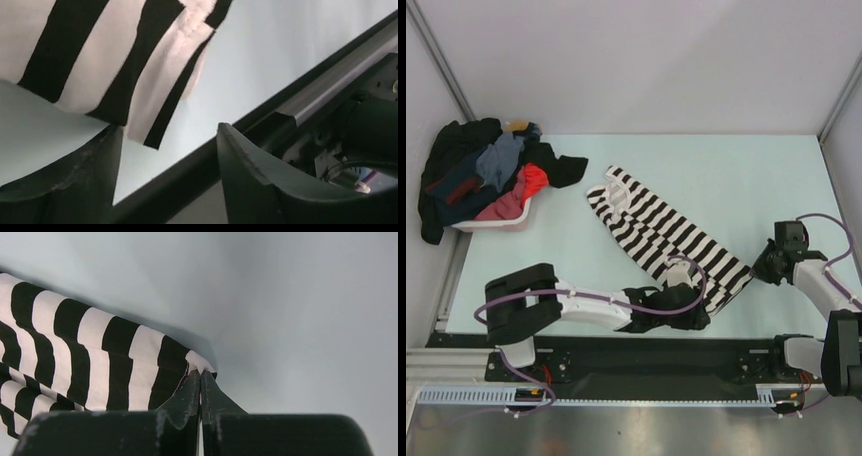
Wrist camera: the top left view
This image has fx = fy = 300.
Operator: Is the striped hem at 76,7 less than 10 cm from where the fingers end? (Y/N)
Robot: Y
